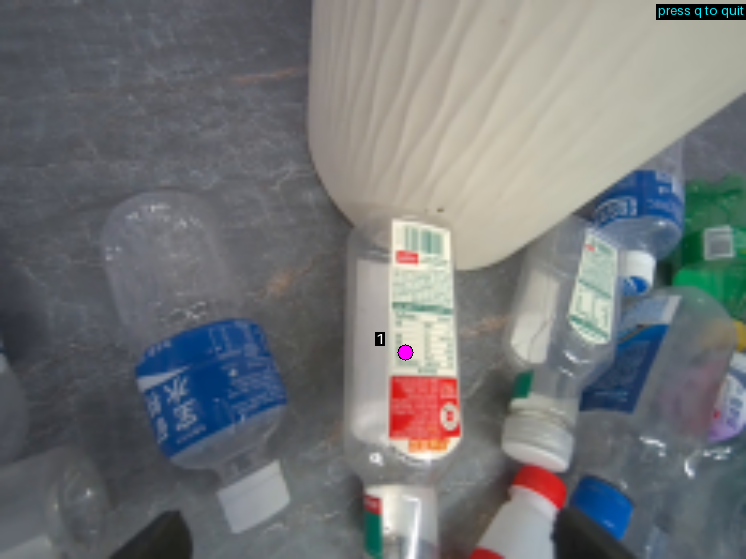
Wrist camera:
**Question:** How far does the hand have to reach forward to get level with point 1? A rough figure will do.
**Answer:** 10 centimeters

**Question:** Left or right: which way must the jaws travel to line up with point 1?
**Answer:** right

